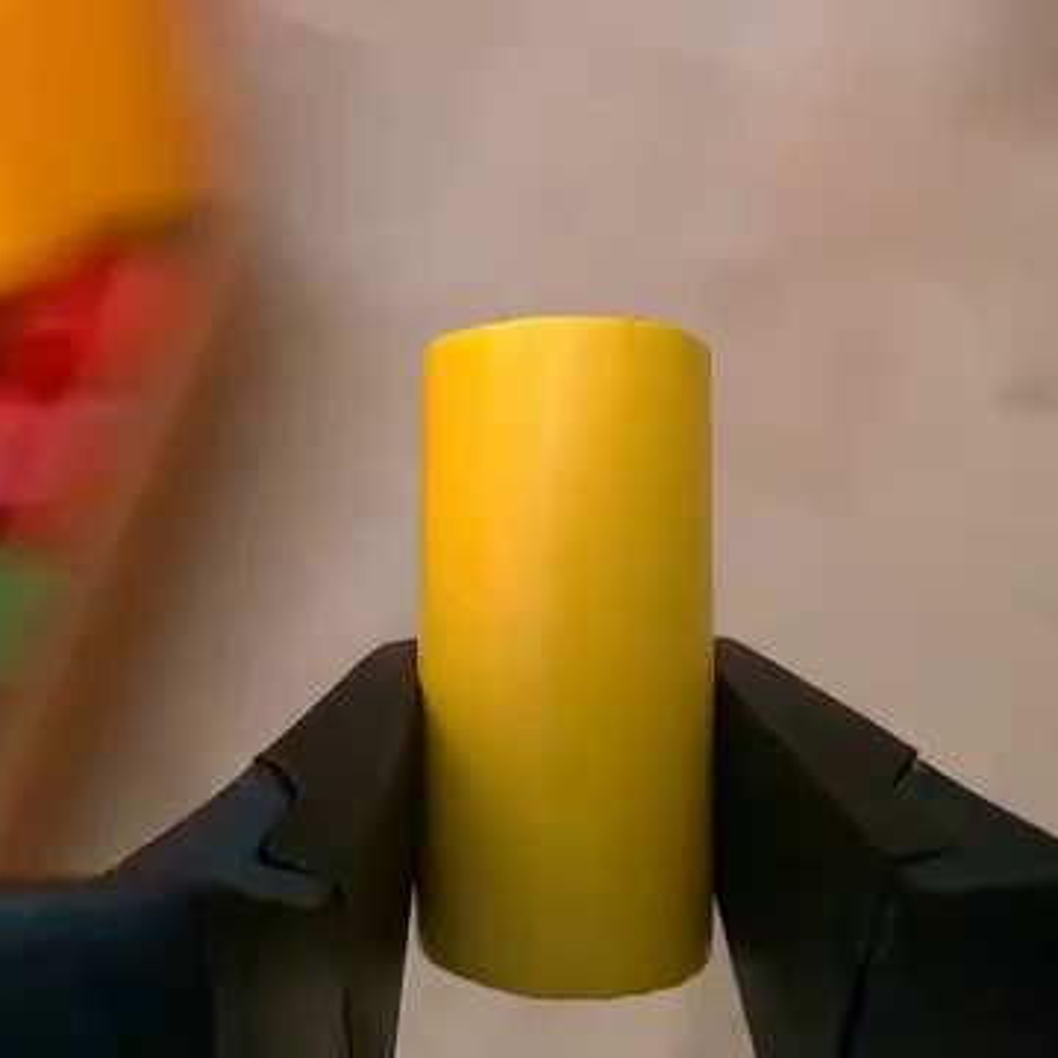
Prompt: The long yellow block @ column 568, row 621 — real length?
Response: 57 mm

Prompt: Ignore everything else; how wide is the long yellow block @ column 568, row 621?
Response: 26 mm

